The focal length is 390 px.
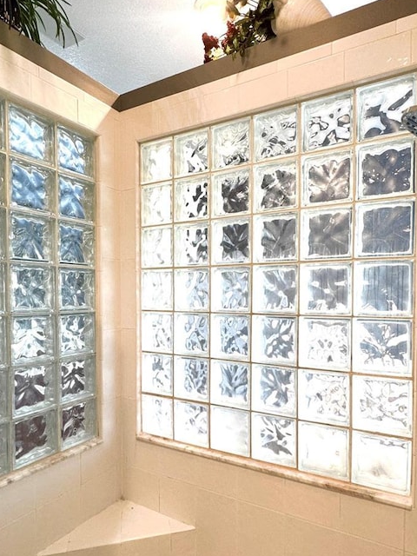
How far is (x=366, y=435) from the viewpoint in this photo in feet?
3.74

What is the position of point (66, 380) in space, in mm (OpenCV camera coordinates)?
(-530, 389, 1466)

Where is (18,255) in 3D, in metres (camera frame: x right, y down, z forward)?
(-0.62, -0.07, 1.33)

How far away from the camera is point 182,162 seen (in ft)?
5.16

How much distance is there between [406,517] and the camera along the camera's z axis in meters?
1.04

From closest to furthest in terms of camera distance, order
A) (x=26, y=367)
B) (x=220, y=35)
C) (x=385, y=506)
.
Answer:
(x=385, y=506) < (x=26, y=367) < (x=220, y=35)

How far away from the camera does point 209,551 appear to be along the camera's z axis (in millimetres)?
1371

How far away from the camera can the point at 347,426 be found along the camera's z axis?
1.17 metres

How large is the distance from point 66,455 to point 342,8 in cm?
213

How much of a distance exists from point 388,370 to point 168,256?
3.00 feet

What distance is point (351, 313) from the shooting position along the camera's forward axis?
3.86 feet

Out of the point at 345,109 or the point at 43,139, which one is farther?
the point at 43,139

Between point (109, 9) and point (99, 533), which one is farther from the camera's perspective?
point (109, 9)

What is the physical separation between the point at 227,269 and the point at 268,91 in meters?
0.61

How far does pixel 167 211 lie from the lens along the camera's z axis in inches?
62.8

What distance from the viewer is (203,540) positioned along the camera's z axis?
54.6 inches

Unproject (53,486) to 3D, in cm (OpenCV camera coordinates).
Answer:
(-55, 75, 137)

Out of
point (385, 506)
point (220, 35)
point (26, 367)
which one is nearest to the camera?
point (385, 506)

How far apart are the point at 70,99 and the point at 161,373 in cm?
109

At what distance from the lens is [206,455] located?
1404 millimetres

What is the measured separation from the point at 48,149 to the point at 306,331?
1.11 meters

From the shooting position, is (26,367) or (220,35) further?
(220,35)

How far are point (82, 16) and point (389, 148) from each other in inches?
55.4
